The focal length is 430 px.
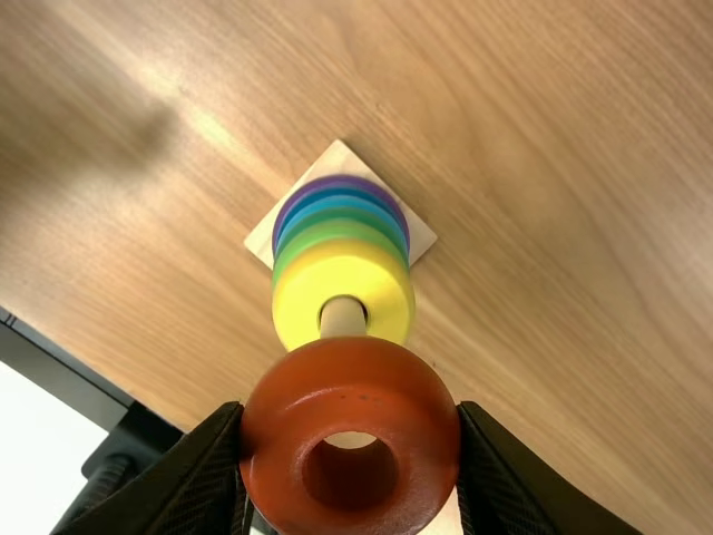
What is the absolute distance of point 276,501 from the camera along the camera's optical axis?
85 millimetres

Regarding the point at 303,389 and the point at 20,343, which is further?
the point at 20,343

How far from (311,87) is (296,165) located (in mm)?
46

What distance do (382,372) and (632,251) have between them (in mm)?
276

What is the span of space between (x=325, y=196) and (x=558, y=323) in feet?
0.645

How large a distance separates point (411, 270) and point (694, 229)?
0.629 ft

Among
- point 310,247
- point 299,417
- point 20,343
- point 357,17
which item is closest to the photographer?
point 299,417

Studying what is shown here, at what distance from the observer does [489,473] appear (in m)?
0.071

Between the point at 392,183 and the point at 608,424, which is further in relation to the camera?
the point at 608,424

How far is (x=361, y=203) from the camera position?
0.198 meters

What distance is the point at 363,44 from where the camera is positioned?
24.8cm

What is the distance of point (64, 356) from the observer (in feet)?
1.087

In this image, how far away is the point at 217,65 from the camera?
0.248 m

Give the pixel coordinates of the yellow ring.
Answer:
(298, 295)

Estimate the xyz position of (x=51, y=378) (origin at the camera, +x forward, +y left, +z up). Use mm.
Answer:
(316, 220, -80)

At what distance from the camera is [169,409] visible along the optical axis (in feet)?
1.003

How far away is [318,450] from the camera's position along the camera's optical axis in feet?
0.319

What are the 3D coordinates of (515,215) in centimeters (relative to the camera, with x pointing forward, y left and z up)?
(27.9, -10.7, 3.5)
